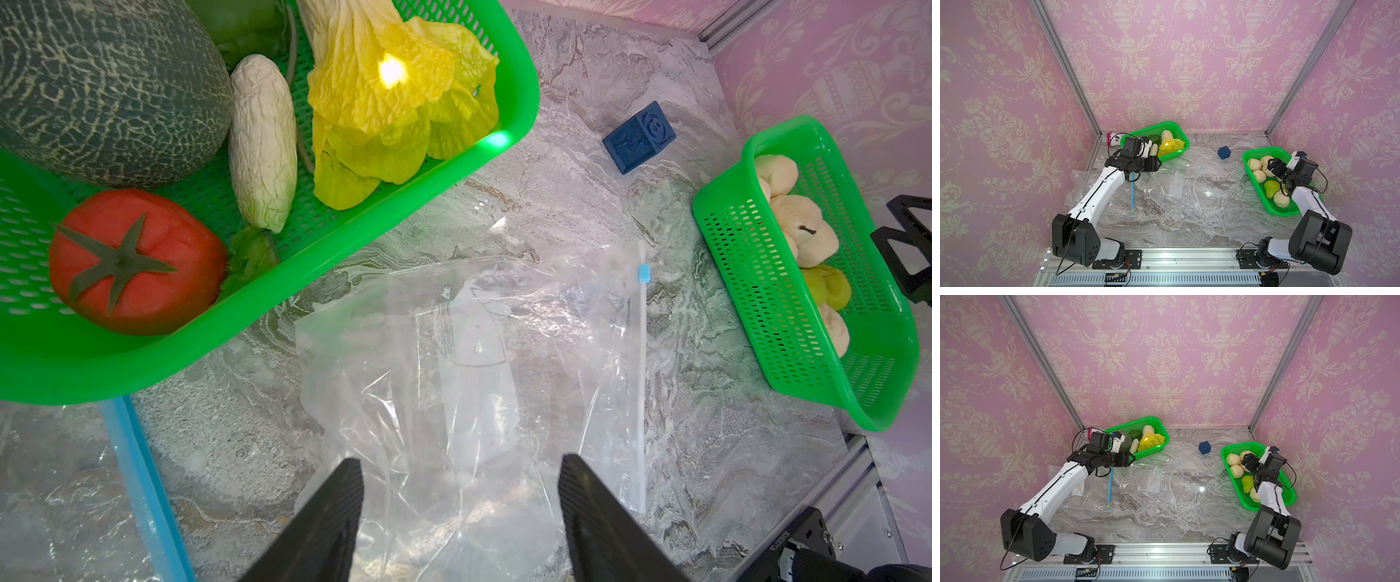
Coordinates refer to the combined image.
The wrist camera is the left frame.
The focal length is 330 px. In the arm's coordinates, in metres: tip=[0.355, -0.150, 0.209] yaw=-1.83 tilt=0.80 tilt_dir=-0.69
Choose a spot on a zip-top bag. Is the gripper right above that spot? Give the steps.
Zip-top bag: pixel (468, 352)
Spot straight below the gripper: (370, 405)
Error right in the image ≈ 0.089 m
Error up in the image ≈ 0.043 m
Image right, in the arm's axes = (cos(yaw), sin(yaw)) = (cos(-1.83), sin(-1.83)) = (-0.256, -0.967)
Image up, in the arm's axes = (-sin(yaw), cos(yaw)) = (0.967, -0.256)
Move = error right * image right + error up * image up = 0.089 * (-0.256, -0.967) + 0.043 * (0.967, -0.256) = (0.019, -0.097) m
Target = tip + move = (0.355, -0.150) + (0.019, -0.097) = (0.374, -0.247) m
Distance to move = sqrt(0.019^2 + (-0.097)^2) = 0.099 m
Lined up (within 0.02 m)? 0.099 >= 0.02, so no
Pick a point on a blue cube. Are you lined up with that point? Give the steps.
Blue cube: pixel (640, 136)
Spot straight below the gripper: (370, 405)
Error right in the image ≈ 0.302 m
Error up in the image ≈ 0.292 m
Image right, in the arm's axes = (cos(yaw), sin(yaw)) = (cos(-1.83), sin(-1.83)) = (-0.256, -0.967)
Image up, in the arm's axes = (-sin(yaw), cos(yaw)) = (0.967, -0.256)
Move = error right * image right + error up * image up = 0.302 * (-0.256, -0.967) + 0.292 * (0.967, -0.256) = (0.205, -0.367) m
Target = tip + move = (0.355, -0.150) + (0.205, -0.367) = (0.560, -0.517) m
Distance to move = sqrt(0.205^2 + (-0.367)^2) = 0.420 m
Lined up (within 0.02 m)? 0.420 >= 0.02, so no
